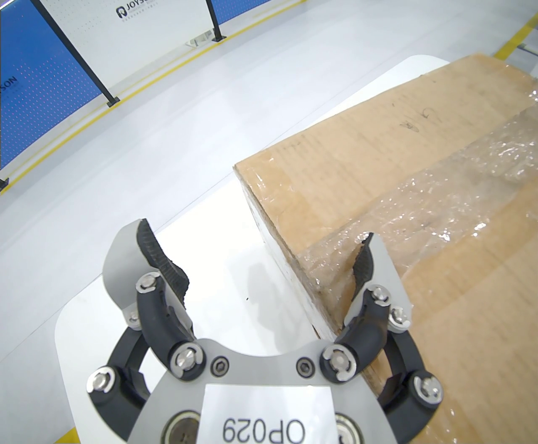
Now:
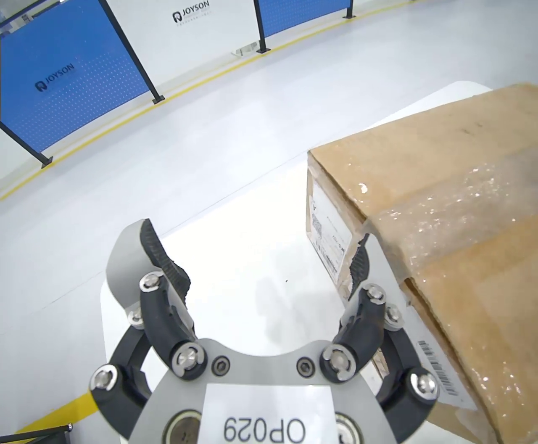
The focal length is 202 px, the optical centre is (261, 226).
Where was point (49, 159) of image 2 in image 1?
[5, 181]
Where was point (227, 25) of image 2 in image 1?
[176, 15]
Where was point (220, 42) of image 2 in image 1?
[171, 34]
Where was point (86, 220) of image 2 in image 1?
[52, 243]
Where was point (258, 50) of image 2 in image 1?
[213, 39]
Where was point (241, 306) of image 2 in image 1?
[202, 333]
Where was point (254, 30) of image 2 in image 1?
[206, 18]
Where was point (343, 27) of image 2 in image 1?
[298, 7]
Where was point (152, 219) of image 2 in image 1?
hidden
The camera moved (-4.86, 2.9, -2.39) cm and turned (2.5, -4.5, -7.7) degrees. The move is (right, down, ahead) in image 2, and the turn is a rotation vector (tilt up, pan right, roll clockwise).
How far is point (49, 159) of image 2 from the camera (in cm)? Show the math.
Same point in image 1: (5, 181)
Lens distortion: too large to triangulate
Depth ≈ 204.4 cm
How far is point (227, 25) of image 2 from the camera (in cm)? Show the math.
Same point in image 1: (176, 15)
Lens distortion: too large to triangulate
Depth ≈ 206.7 cm
